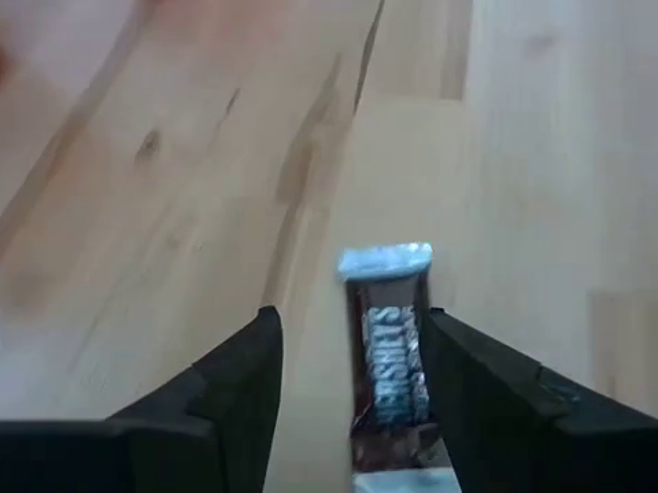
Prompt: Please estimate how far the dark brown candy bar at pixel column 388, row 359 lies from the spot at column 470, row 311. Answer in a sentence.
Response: From the dark brown candy bar at pixel column 388, row 359 to the spot at column 470, row 311 it is 33 millimetres.

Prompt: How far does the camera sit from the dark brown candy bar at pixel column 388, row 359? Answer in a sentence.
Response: The dark brown candy bar at pixel column 388, row 359 has a depth from the camera of 135 millimetres.

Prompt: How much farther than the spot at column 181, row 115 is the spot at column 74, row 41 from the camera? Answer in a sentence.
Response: Taking the spot at column 181, row 115 as the reference, the spot at column 74, row 41 is farther away by 33 millimetres.

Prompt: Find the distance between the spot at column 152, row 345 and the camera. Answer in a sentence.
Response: The camera sees the spot at column 152, row 345 at a depth of 146 millimetres.

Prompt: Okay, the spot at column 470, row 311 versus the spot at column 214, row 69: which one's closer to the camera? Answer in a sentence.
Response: Of the two, the spot at column 470, row 311 and the spot at column 214, row 69, the one nearest the camera is the spot at column 470, row 311.

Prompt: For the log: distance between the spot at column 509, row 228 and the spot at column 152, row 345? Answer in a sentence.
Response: Measured point to point, the spot at column 509, row 228 and the spot at column 152, row 345 are 131 millimetres apart.

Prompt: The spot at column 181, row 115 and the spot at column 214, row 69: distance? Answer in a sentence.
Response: The segment joining the spot at column 181, row 115 and the spot at column 214, row 69 has a length of 33 millimetres.

